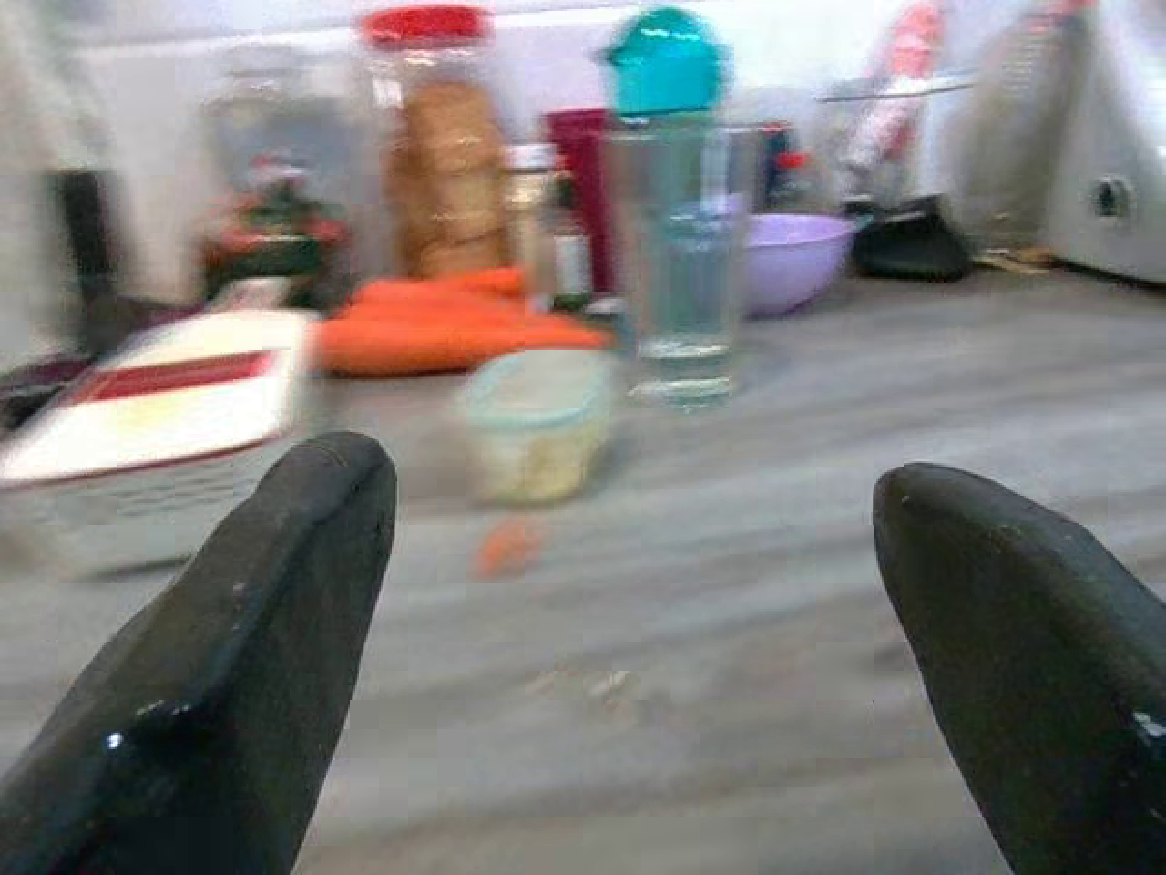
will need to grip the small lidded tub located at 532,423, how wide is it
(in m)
0.068 metres

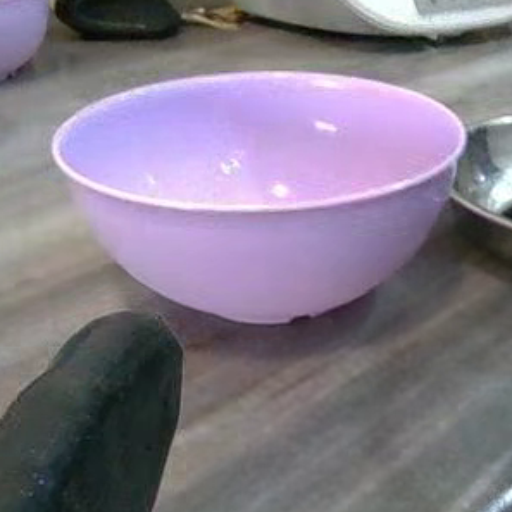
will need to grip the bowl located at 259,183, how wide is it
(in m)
0.116 metres

